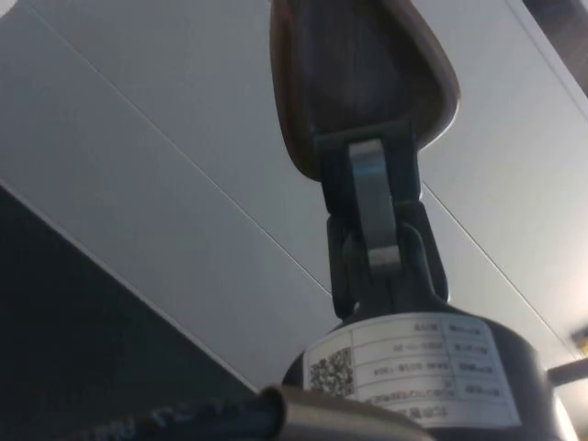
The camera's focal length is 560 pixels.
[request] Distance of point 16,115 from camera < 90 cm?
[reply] No.
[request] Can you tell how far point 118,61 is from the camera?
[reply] About 135 cm from the camera.
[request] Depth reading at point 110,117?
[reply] Approximately 141 cm.
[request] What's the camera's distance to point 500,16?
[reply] About 134 cm.
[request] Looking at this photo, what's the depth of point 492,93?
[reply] Maybe 142 cm.
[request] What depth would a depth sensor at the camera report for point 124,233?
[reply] Close to 158 cm.
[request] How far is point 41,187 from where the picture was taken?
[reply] About 150 cm from the camera.
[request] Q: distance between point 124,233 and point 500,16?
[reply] Around 112 cm, point to point.
